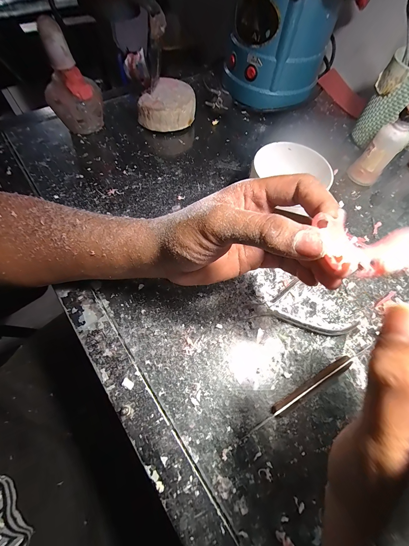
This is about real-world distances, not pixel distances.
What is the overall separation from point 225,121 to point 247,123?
39 millimetres

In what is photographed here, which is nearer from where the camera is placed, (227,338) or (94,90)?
(227,338)

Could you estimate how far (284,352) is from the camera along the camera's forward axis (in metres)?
0.234

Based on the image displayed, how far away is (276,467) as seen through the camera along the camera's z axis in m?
0.191

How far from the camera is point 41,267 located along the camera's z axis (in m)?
0.208

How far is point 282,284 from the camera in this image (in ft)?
0.878

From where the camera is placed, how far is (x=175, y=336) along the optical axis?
0.766ft

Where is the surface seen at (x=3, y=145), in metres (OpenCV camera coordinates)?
(-0.304, -0.192, 0.352)

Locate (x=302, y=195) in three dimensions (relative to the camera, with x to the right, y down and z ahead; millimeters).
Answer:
(64, -50, 152)

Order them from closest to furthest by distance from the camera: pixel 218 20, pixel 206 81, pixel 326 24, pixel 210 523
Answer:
pixel 210 523 < pixel 326 24 < pixel 206 81 < pixel 218 20

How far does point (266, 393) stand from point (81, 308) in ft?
0.663

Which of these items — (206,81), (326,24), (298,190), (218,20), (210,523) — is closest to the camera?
(298,190)

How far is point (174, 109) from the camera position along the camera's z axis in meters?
0.350

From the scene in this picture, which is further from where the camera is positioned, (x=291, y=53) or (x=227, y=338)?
(x=291, y=53)

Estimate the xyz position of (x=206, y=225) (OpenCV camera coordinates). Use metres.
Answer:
(0.001, -0.030, 0.146)

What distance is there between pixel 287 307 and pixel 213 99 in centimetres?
35.9

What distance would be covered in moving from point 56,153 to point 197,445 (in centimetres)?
42.1

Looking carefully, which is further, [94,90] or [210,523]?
[94,90]

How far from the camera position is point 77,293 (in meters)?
0.250

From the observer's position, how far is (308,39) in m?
0.351

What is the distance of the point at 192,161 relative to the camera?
0.353 meters

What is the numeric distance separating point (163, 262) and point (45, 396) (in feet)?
1.208

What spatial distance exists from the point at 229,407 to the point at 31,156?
432 millimetres
